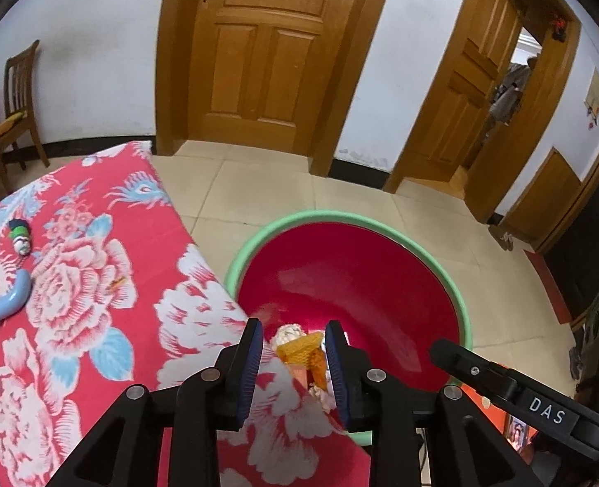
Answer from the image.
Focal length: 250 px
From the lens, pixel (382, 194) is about 143.3 cm away.
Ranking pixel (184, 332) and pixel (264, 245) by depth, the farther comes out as pixel (264, 245).
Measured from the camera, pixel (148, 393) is 6.2 cm away.
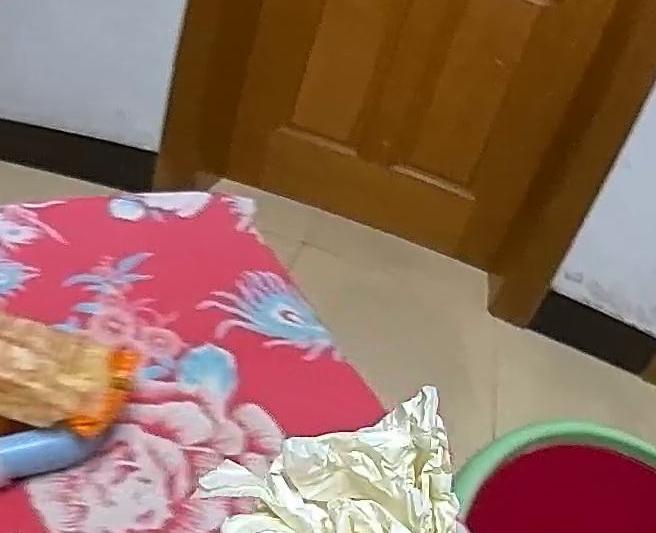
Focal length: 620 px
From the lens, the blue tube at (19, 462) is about 20.0 cm away.
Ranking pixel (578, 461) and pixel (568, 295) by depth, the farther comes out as pixel (568, 295).
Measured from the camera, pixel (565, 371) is 137.0 cm away.
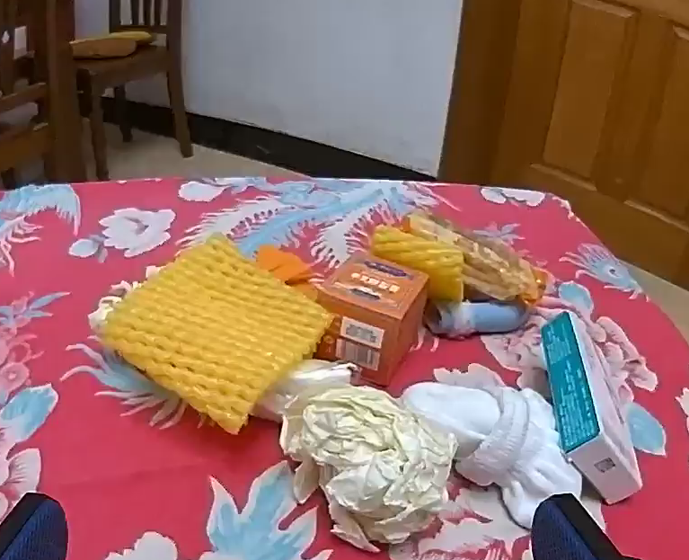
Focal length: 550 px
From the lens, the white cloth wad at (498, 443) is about 21.0 cm away.
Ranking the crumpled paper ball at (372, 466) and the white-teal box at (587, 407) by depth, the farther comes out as the white-teal box.
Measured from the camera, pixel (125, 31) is 178.7 cm away.
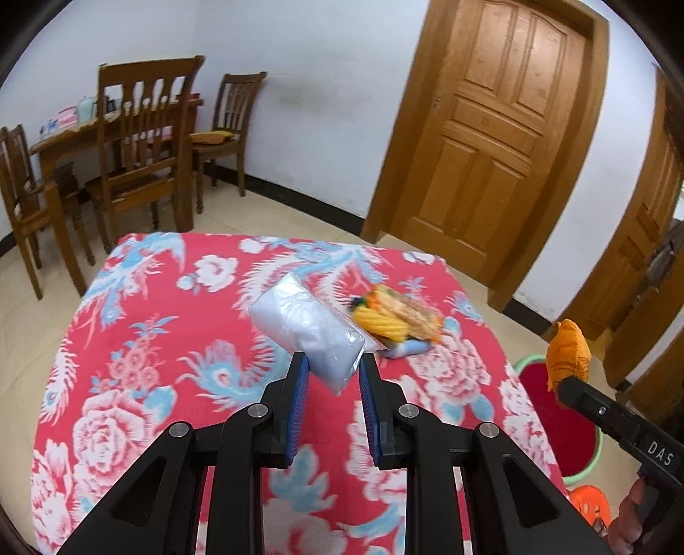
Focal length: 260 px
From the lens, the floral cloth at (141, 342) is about 21.4 cm away.
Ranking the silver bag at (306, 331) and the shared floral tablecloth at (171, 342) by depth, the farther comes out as the shared floral tablecloth.
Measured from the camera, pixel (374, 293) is 27.0 cm away.
